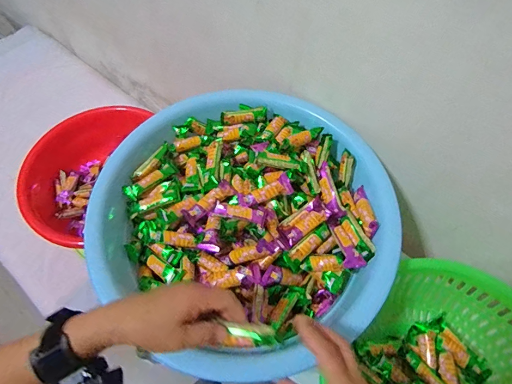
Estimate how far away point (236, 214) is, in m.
0.521
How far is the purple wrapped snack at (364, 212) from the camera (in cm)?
53.6
